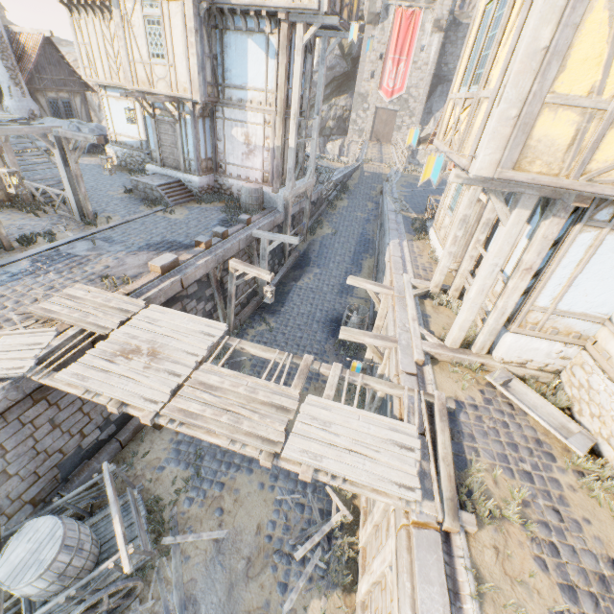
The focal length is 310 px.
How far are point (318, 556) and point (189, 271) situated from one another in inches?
307

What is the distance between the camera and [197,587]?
234 inches

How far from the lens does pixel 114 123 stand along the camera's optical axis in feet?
55.8

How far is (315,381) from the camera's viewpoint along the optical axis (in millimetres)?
10523

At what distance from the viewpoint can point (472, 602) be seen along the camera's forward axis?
362 centimetres

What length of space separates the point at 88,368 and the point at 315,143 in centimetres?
1385

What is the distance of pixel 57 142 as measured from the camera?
9.79 metres

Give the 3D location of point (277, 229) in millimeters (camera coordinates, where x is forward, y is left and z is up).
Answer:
(14641, 1395, 3683)

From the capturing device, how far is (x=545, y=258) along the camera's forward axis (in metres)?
5.95

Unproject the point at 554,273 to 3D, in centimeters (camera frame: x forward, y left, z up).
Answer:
(584, -472, 63)

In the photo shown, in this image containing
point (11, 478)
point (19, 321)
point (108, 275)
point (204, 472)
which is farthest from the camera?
point (108, 275)

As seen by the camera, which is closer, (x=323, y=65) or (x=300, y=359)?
(x=300, y=359)

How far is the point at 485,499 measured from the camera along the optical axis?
468 centimetres

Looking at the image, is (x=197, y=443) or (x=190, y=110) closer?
(x=197, y=443)

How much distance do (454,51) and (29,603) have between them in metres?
54.2

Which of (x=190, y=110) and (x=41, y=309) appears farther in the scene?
(x=190, y=110)

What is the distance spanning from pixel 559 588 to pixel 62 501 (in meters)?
7.67

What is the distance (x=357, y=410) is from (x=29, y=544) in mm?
5601

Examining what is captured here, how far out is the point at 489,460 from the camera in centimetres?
522

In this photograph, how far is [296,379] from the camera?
19.5 ft

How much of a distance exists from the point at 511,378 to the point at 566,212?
3.44 m

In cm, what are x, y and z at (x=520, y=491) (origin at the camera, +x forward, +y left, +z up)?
(466, -324, -280)

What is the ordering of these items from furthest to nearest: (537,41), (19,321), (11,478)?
(19,321) → (11,478) → (537,41)
